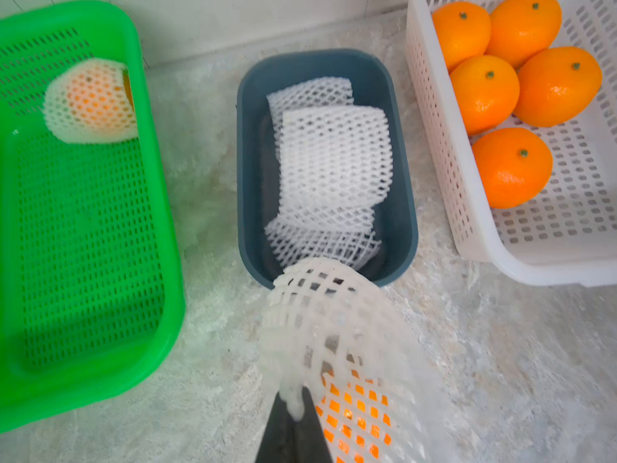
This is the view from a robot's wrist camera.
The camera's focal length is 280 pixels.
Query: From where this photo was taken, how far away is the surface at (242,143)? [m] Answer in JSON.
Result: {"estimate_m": 0.275}
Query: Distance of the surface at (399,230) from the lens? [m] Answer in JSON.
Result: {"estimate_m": 0.269}
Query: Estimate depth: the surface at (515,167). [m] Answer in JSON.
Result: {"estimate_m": 0.274}
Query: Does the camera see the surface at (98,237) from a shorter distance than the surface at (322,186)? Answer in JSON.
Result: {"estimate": false}
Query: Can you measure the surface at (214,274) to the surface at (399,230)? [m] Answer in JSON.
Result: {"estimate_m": 0.199}
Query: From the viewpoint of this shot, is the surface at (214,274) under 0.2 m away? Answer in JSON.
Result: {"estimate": false}
